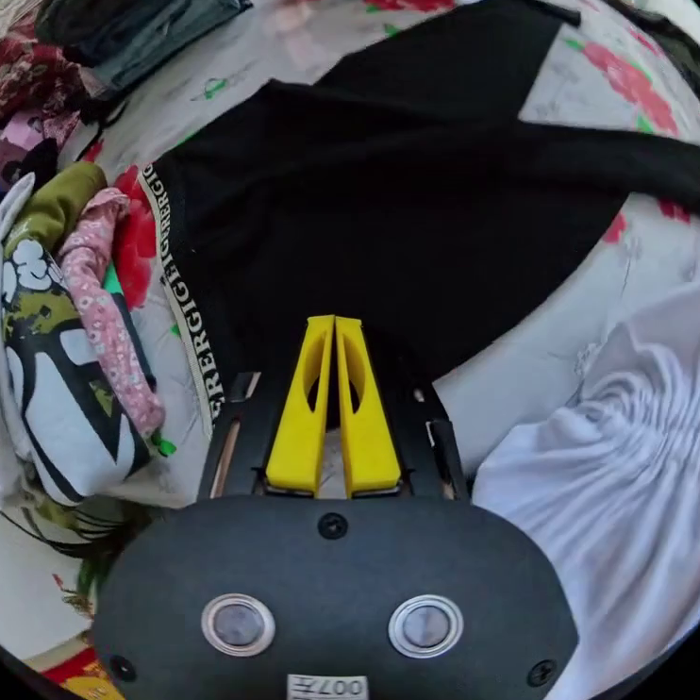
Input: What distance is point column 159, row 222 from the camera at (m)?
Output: About 0.198 metres.
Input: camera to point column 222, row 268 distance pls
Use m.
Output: About 0.187 metres.
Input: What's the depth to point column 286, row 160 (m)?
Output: About 0.177 metres.
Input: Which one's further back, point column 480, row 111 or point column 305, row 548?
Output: Point column 480, row 111.
